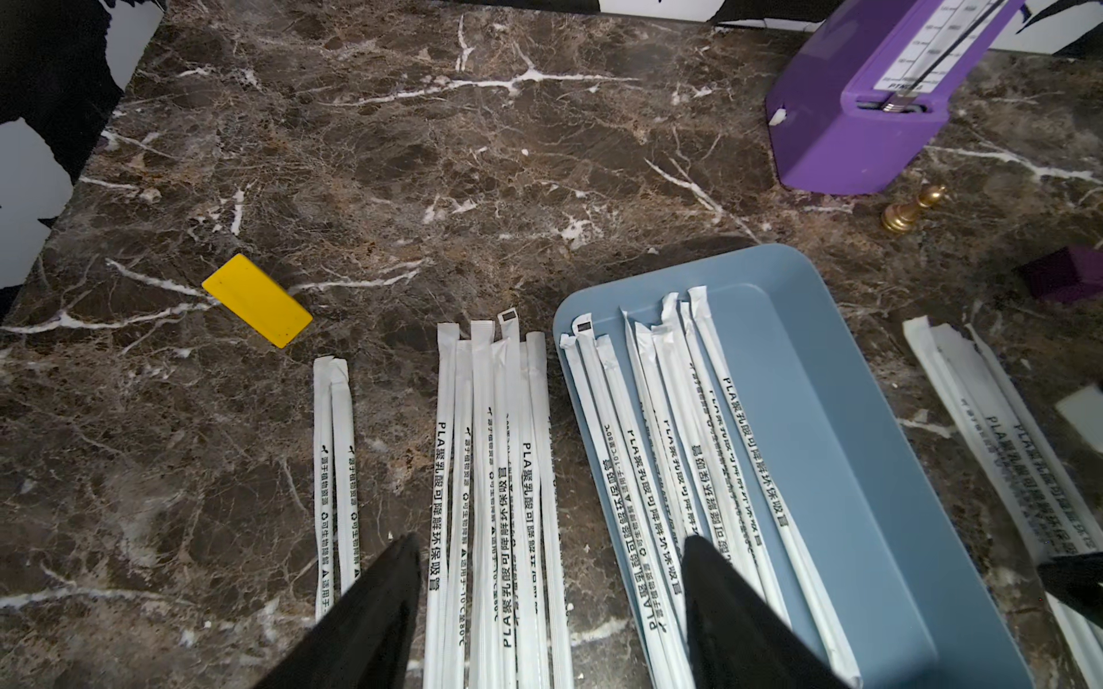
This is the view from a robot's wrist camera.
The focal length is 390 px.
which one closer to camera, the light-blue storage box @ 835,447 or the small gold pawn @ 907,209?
light-blue storage box

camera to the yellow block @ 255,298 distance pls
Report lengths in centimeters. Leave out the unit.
25.6

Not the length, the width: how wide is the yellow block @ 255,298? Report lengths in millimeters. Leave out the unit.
31

